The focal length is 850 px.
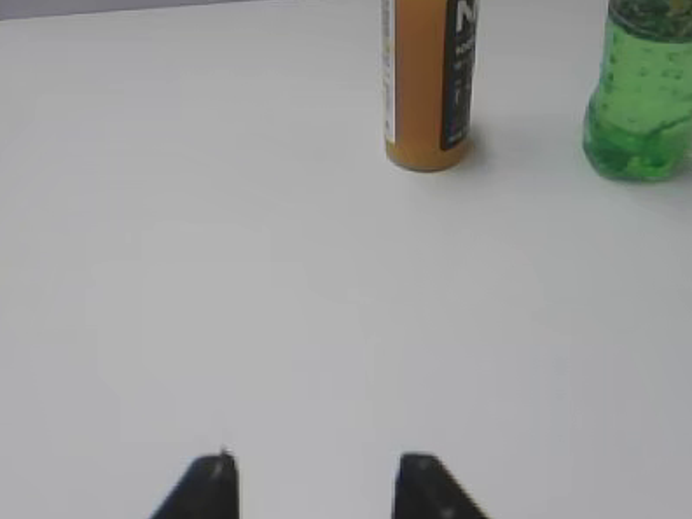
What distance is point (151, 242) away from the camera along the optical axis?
1.526 feet

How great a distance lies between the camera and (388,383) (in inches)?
15.67

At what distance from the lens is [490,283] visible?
1.451 ft

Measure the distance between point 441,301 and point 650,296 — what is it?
0.102m

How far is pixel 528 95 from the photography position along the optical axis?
557 millimetres

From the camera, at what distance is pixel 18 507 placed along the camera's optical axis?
0.352 metres

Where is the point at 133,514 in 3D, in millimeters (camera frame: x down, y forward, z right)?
(106, 350, -88)

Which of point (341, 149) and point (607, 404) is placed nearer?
point (607, 404)

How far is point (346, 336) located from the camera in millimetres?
418

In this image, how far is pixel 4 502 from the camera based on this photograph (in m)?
0.354

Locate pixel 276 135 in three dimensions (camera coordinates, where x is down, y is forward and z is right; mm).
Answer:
(-77, 530, -43)

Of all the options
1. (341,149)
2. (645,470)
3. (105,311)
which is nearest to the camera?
(645,470)

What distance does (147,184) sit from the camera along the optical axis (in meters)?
0.499

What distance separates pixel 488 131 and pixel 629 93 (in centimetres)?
10.1

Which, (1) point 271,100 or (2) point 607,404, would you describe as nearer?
(2) point 607,404

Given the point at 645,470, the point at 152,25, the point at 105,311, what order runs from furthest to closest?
the point at 152,25 > the point at 105,311 > the point at 645,470

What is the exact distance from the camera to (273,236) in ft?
1.532

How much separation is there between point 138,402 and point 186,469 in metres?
0.043

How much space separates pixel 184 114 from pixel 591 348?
290 millimetres

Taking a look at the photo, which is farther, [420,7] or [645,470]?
[420,7]

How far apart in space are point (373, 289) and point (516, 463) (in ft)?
0.384

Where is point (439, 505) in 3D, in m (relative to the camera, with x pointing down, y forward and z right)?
(0.029, 0.100, 0.011)

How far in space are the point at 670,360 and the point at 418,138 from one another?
0.586 feet
